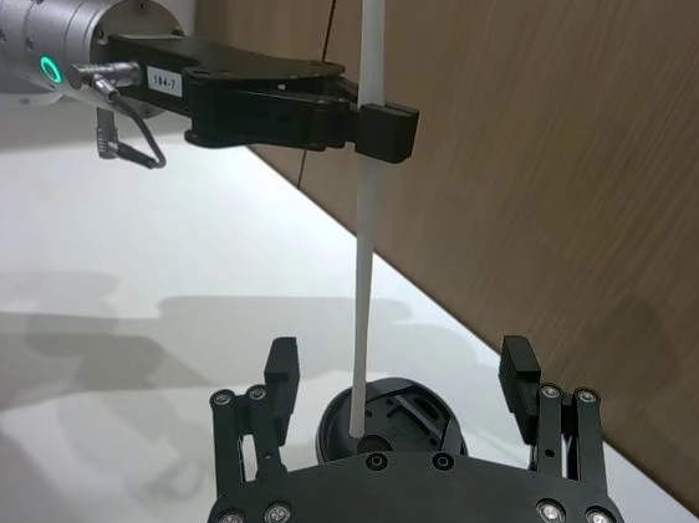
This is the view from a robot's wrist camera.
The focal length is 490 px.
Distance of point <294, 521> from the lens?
Roughly 11.0 centimetres.
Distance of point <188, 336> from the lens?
Roughly 44.3 centimetres.
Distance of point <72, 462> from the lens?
Roughly 33.3 centimetres.
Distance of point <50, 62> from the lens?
Roughly 23.5 centimetres.
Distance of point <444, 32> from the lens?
Roughly 47.6 centimetres.
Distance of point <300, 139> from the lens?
Roughly 17.6 centimetres.
